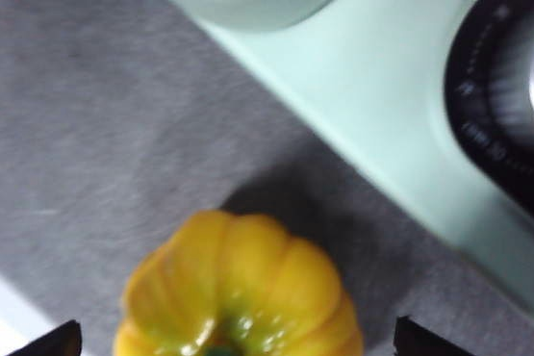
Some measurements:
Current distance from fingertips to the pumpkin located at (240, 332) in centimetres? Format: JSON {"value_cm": 0.2}
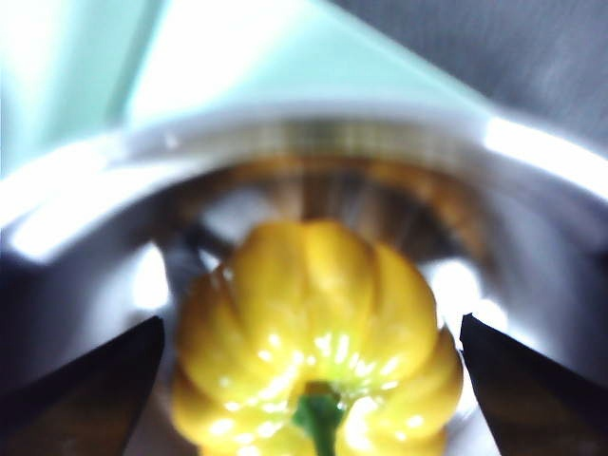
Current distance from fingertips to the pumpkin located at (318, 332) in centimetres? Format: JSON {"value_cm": 2.9}
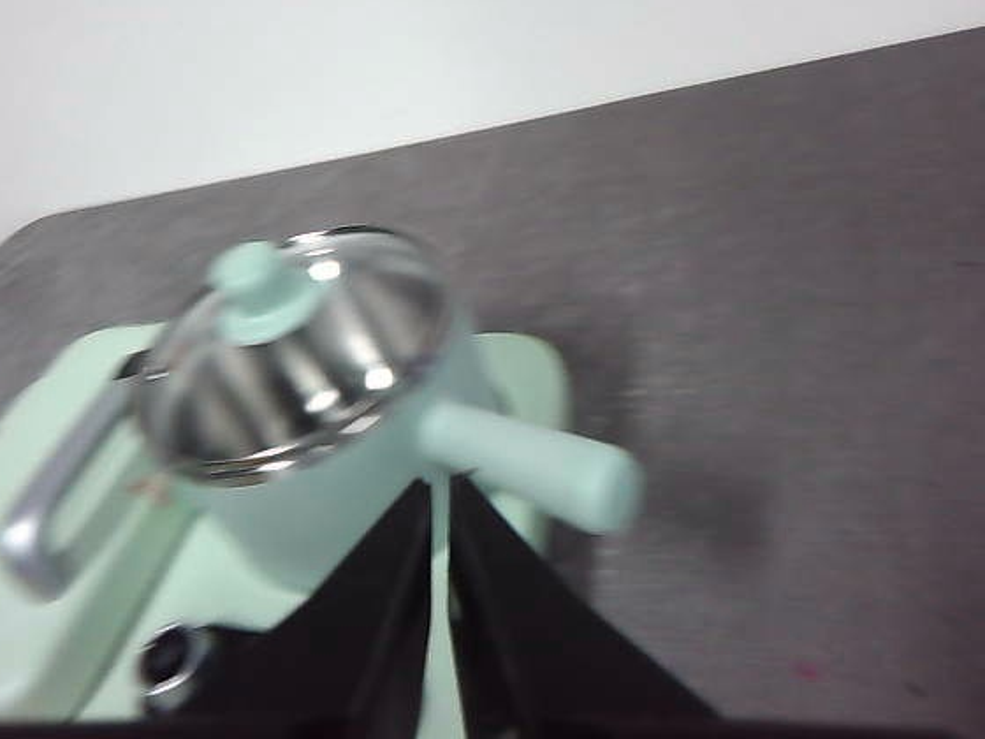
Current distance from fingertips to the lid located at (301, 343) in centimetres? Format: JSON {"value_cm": 22.2}
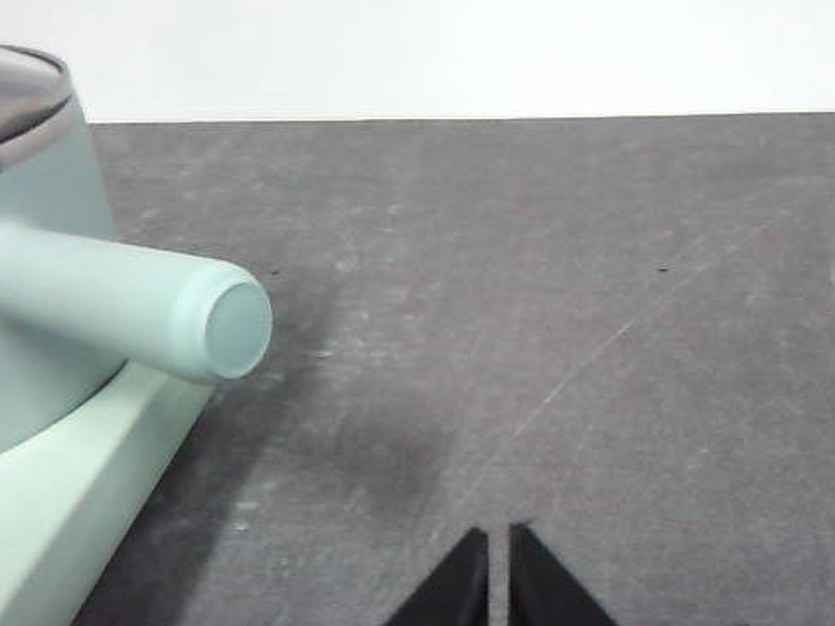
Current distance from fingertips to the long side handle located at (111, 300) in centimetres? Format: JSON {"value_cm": 12.7}
